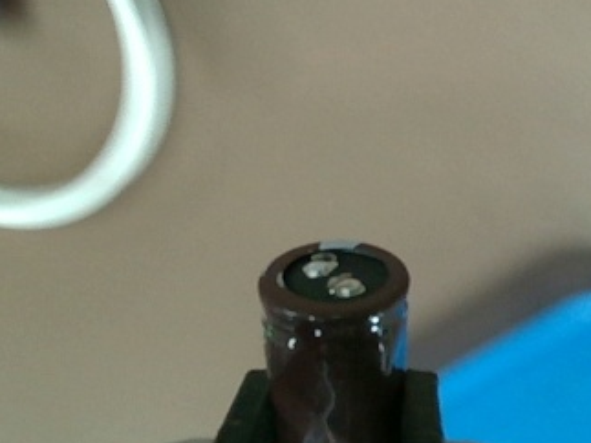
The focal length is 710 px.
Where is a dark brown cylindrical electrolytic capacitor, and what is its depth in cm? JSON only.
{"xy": [335, 392], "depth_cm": 13.3}
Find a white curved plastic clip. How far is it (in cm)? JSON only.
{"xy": [77, 198], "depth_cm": 34.3}
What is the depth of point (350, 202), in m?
0.355
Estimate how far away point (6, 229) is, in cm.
37.9
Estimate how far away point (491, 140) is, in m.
0.337
